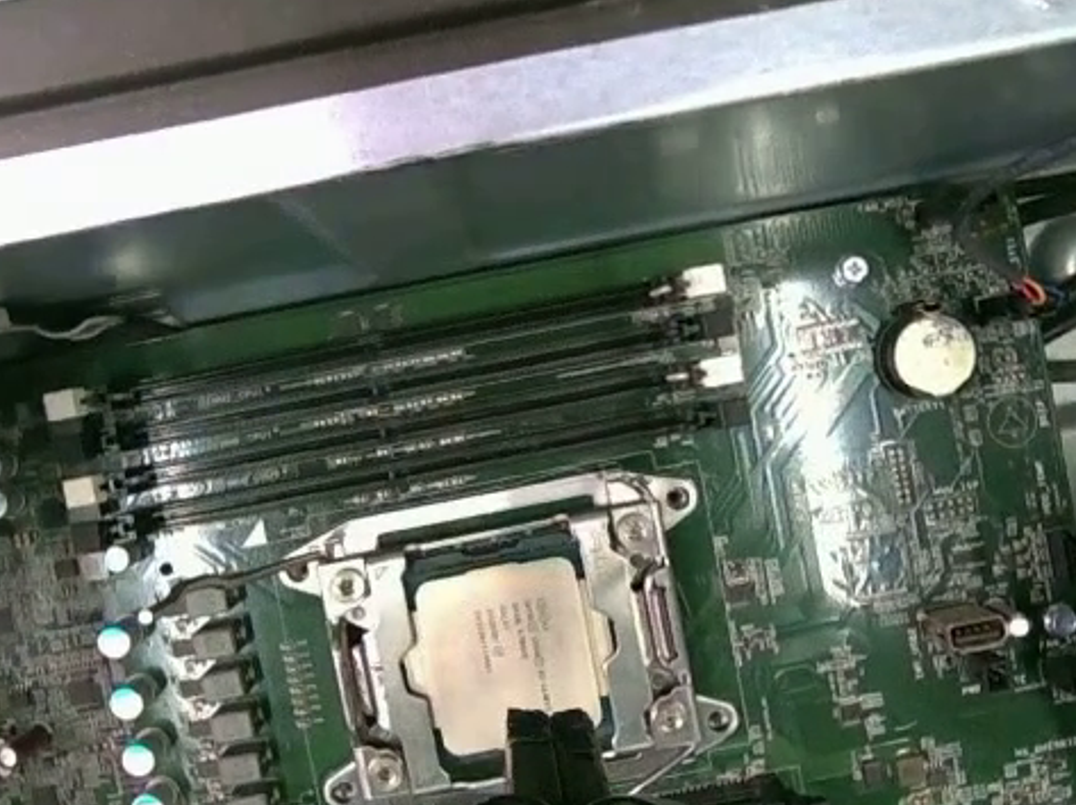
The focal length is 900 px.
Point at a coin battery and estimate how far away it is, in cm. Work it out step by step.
Location: (929, 351)
Opposite edges: (872, 351), (977, 351)
Size in the image = 977 − 872 = 105 px
Real size ≈ 2.4 cm
Depth = focal length × real size ÷ size in the image = 900 × 2.4 ÷ 105 = 20.6 cm
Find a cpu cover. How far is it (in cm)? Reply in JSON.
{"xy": [651, 633], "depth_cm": 21.5}
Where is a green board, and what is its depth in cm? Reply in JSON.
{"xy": [863, 749], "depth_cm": 22.1}
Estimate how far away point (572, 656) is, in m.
0.212
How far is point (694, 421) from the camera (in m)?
0.215
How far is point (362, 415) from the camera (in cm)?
21.8
